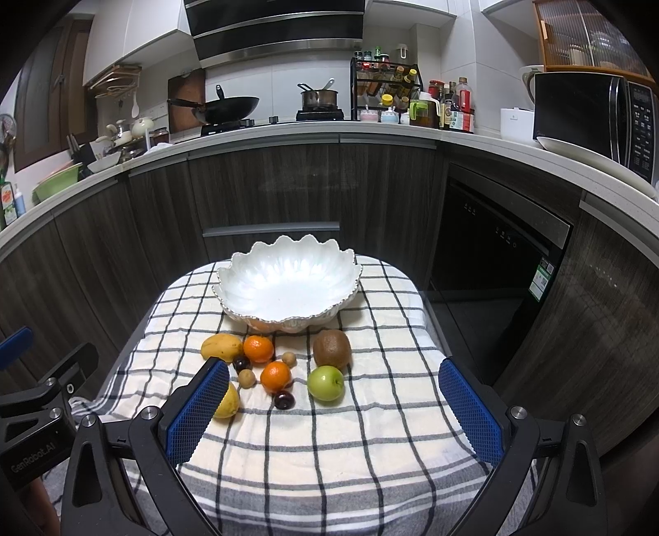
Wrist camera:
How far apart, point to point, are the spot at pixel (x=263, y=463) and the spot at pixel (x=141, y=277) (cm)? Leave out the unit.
119.7
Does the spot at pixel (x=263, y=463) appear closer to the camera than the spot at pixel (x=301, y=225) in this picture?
yep
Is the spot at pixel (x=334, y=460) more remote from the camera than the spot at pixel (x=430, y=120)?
nope
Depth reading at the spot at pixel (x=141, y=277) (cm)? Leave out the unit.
101.4
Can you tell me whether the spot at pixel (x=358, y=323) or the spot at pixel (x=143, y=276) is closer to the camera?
spot at pixel (x=358, y=323)
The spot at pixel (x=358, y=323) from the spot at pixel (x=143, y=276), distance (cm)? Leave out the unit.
116.1
